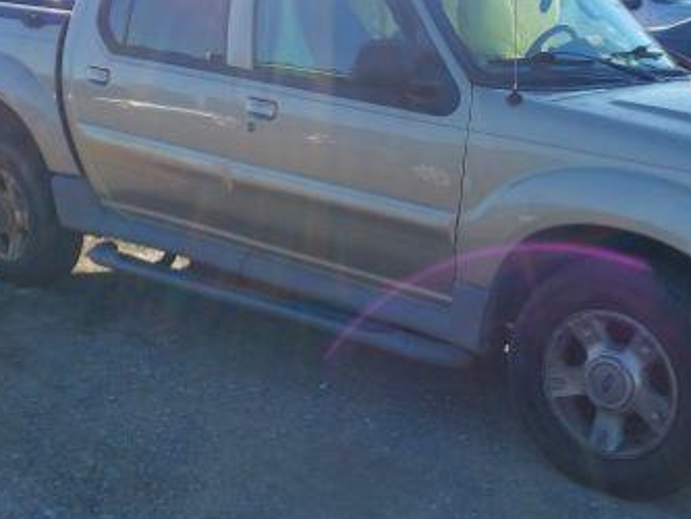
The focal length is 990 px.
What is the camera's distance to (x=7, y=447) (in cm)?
399

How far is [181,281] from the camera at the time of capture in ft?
15.6

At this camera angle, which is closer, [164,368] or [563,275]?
[563,275]

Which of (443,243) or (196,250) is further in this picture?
(196,250)

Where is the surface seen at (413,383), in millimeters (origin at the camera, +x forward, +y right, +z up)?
(4538, 315, -562)

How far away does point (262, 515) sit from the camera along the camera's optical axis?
11.4ft

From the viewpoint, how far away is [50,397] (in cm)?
443

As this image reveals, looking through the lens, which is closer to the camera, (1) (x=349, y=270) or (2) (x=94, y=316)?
(1) (x=349, y=270)

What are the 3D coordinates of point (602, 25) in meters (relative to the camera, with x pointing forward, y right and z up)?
(4.25, 1.13, 1.03)

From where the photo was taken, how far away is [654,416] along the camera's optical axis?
331 centimetres

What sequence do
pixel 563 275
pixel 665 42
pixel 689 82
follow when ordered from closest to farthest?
1. pixel 563 275
2. pixel 689 82
3. pixel 665 42

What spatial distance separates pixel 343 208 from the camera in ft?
13.2

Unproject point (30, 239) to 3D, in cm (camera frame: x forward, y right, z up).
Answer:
(555, -167, 11)

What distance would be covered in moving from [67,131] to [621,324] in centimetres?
307

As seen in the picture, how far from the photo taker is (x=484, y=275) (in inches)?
144

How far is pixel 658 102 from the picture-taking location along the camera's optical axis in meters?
3.57

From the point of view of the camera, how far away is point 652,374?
130 inches

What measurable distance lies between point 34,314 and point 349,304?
212 cm

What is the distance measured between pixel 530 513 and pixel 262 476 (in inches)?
39.0

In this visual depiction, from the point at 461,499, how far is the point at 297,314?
1.11 metres

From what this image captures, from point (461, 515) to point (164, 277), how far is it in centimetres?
200

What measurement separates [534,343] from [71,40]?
9.38ft

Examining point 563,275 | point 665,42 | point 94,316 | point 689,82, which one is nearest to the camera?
point 563,275
